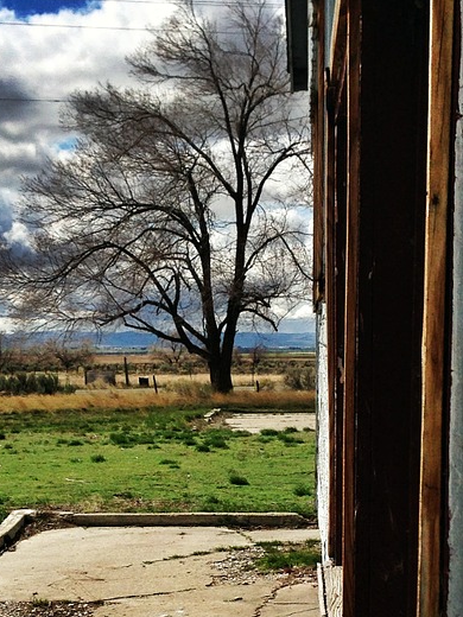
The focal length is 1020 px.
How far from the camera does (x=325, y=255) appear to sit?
171 inches

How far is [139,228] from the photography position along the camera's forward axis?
100 ft

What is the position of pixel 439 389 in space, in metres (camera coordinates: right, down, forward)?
(0.18, 0.07, 0.90)

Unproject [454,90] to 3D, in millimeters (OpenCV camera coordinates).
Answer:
(183, -176, 906)

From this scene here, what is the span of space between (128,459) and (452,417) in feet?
45.2

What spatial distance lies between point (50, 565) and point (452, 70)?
6721mm

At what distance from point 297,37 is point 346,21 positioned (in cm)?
629

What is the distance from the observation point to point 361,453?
7.70ft

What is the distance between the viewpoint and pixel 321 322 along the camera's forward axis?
5.81 meters

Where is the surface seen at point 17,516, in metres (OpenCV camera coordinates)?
(-1.91, 1.84, 8.85)

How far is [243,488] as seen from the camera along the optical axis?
11.2 m

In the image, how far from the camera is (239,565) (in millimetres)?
6949

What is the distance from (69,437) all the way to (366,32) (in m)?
17.0

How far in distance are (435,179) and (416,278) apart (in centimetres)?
145

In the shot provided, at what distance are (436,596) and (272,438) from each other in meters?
16.8

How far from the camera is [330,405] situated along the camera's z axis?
405cm

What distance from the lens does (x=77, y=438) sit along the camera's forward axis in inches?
727

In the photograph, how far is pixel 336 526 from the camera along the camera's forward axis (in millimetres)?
3827
